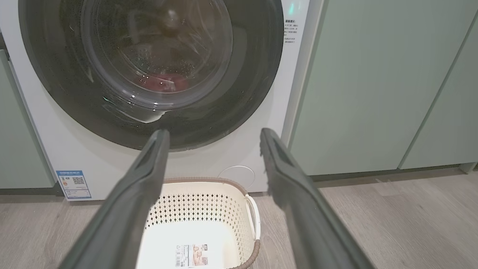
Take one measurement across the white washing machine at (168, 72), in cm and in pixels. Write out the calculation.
Real span ≈ 59.5 cm
Edges: (14, 72), (294, 72)
Apparent span = 294 − 14 = 280 px
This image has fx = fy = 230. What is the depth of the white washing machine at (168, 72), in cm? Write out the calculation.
Distance from the camera = focal length × real span ÷ apparent span = 230 × 59.5 ÷ 280 = 48.9 cm
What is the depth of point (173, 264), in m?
0.55
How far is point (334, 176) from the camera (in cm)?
78.4
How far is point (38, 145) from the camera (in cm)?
56.7
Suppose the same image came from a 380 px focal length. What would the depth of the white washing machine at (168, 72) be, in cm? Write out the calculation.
Distance from the camera = focal length × real span ÷ apparent span = 380 × 59.5 ÷ 280 = 80.8 cm
